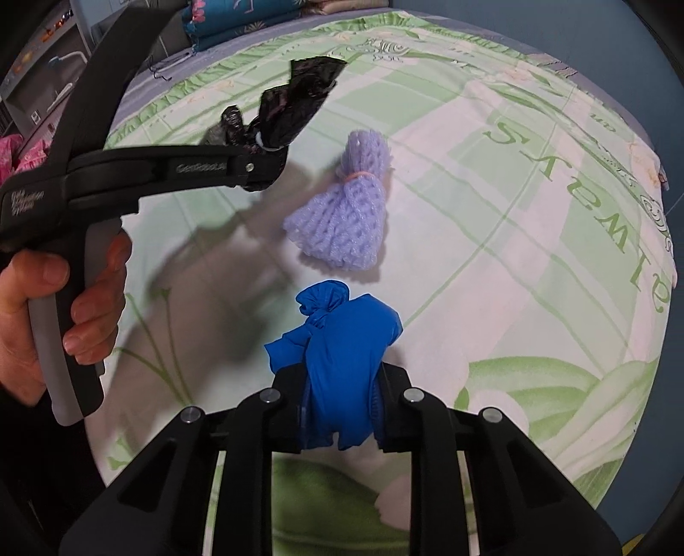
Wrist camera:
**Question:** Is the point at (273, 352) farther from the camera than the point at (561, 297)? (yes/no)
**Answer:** no

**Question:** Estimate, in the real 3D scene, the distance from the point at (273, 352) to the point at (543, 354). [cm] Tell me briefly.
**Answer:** 17.4cm or so.

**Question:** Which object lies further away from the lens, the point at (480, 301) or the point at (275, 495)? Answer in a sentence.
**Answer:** It's the point at (480, 301).

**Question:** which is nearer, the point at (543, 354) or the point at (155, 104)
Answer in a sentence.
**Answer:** The point at (543, 354) sits closer.

